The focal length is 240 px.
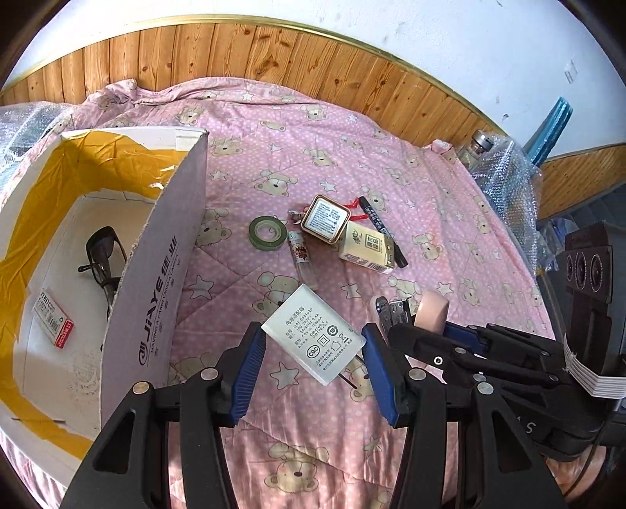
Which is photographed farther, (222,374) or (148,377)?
(148,377)

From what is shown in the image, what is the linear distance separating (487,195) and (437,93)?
0.401m

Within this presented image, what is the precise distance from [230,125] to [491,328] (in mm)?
505

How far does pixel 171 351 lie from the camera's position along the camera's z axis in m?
0.195

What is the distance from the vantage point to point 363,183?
0.426 m

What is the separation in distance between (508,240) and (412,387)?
0.675m

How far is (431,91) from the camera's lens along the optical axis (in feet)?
1.547

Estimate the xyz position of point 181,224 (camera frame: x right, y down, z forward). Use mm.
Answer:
(-118, -37, 190)

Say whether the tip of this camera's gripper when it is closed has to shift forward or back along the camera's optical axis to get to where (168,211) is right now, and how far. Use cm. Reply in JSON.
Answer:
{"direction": "forward", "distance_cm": 2.3}

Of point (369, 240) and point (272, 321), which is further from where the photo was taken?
point (369, 240)

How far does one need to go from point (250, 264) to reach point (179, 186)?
0.130 m

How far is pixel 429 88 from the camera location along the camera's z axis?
0.465 m

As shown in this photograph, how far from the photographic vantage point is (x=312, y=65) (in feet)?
1.359

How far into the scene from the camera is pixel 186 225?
20.7cm

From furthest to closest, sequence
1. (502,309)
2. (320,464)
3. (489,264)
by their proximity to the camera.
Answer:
(489,264)
(502,309)
(320,464)

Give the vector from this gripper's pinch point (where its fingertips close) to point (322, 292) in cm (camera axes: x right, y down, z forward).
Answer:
(1.1, -0.3, 15.2)

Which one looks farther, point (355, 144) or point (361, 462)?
point (355, 144)

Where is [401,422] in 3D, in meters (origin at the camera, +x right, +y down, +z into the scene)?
(0.029, 0.051, 0.063)

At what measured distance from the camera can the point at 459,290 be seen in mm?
363

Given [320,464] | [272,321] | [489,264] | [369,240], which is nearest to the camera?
[272,321]

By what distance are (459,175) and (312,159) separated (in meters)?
0.451

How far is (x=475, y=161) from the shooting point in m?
0.548

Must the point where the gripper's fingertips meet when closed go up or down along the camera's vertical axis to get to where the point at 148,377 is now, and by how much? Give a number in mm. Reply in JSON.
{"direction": "down", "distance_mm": 48}

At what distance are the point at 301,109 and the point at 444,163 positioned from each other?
44.1 centimetres

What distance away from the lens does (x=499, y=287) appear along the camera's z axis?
16.39 inches

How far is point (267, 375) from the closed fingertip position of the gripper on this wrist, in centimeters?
11.9

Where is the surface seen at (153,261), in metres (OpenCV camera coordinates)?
(-0.111, -0.003, 0.142)
